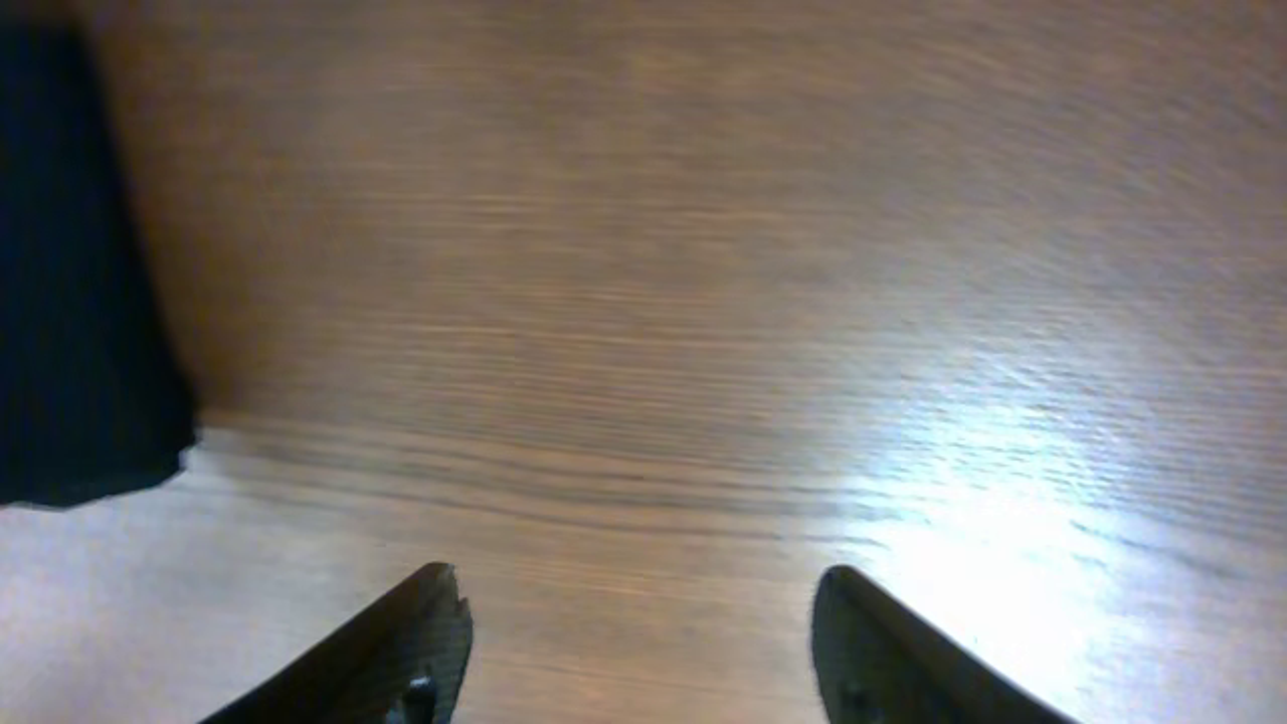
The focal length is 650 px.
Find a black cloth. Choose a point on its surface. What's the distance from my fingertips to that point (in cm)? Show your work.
Where the fingertips would meet: pixel (636, 599), depth ≈ 9.5 cm
Black cloth: pixel (95, 395), depth ≈ 19.5 cm
Forward = object depth - fingertip depth = 19.5 - 9.5 = 10.0 cm
Right of the fingertips ≈ -16.3 cm
Down from the fingertips ≈ -2.4 cm
Straight-line distance = √(forward² + right² + down²) = √(10.0² + (-16.3)² + (-2.4)²) = 19.3 cm
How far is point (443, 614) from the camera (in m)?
0.088
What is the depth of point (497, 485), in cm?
21.7
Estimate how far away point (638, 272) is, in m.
0.179
